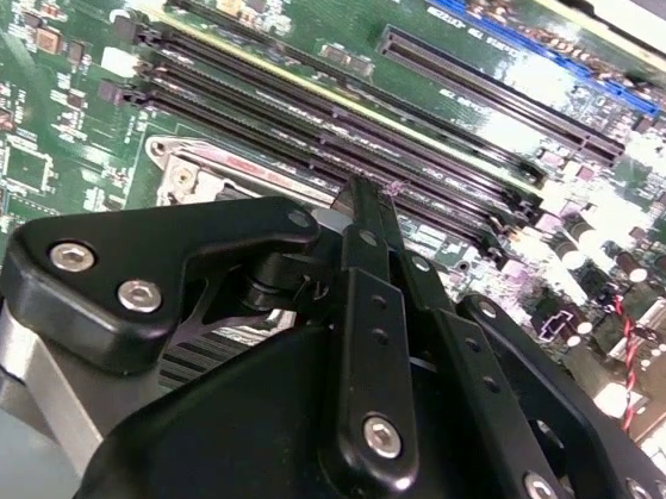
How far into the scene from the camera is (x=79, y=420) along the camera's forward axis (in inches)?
2.56

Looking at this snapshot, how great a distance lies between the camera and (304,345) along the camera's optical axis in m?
0.083

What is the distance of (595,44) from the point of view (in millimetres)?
96

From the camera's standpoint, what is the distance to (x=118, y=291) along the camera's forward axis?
7.0cm

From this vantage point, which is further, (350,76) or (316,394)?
(350,76)

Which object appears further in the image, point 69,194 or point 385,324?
point 69,194

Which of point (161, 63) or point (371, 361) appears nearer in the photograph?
point (371, 361)

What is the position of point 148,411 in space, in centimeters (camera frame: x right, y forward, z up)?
(-2.4, 6.1, -2.1)

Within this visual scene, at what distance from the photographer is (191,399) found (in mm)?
64

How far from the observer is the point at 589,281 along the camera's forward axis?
0.188 m

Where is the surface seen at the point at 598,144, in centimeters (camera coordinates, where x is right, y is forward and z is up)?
(8.8, 15.5, 3.5)

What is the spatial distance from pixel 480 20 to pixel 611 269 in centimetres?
11.2

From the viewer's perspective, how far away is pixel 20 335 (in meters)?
0.071

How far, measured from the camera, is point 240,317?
111 mm

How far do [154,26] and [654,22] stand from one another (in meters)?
0.128

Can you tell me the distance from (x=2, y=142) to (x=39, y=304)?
0.142 m

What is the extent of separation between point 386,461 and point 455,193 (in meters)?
0.127

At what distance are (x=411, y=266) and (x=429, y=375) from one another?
0.035 m

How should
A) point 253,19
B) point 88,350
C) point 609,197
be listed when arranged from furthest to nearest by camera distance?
1. point 609,197
2. point 253,19
3. point 88,350

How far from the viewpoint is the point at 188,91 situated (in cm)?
15.8

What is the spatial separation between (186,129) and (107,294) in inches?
4.43

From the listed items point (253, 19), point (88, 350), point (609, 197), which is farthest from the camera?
point (609, 197)

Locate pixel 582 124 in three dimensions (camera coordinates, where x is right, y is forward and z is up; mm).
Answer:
(85, 159, 43)
